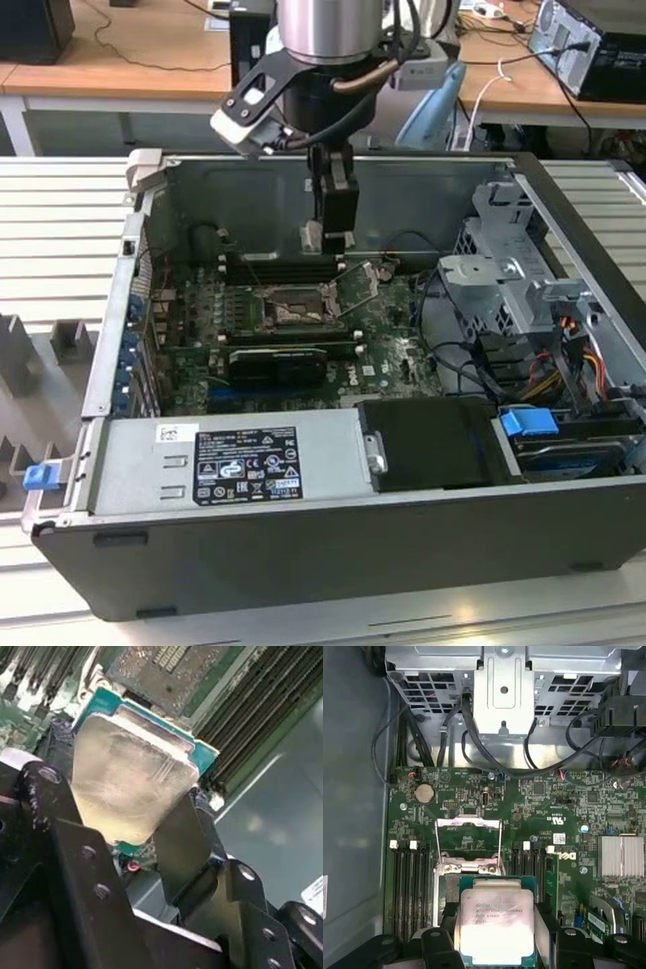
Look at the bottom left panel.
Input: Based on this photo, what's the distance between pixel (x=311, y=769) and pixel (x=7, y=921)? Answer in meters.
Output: Pixel (x=311, y=769) and pixel (x=7, y=921) are 0.224 meters apart.
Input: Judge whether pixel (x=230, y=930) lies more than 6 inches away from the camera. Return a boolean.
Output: false
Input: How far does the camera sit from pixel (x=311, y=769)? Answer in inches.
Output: The depth of pixel (x=311, y=769) is 10.4 inches.
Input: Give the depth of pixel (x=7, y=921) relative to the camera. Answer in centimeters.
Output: The distance from the camera to pixel (x=7, y=921) is 7.1 centimeters.
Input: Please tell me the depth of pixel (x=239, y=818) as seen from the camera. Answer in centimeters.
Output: From the viewpoint of this photo, pixel (x=239, y=818) is 30.0 centimeters away.
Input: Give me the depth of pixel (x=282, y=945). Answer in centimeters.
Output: Pixel (x=282, y=945) has a depth from the camera of 9.7 centimeters.
